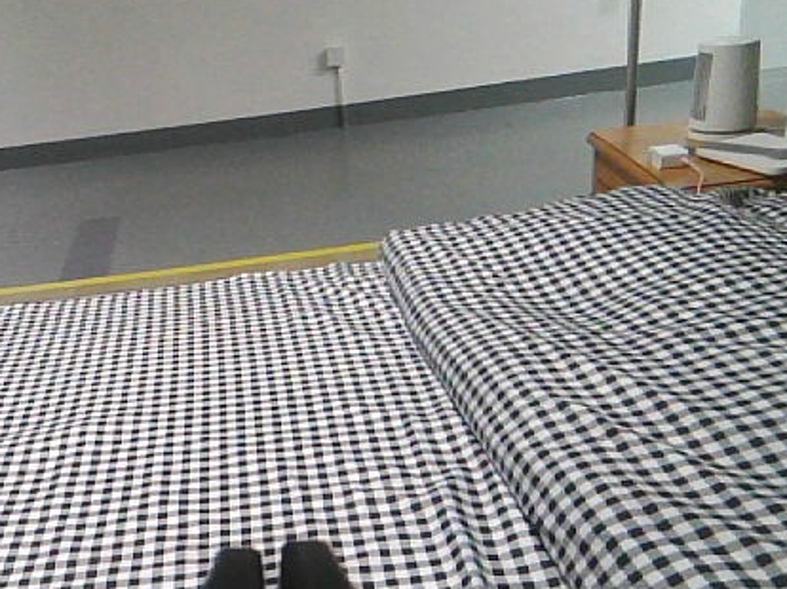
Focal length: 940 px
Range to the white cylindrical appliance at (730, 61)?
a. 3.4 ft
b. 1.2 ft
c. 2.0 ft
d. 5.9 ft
d
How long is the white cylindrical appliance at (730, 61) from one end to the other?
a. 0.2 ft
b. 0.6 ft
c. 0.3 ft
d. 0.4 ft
b
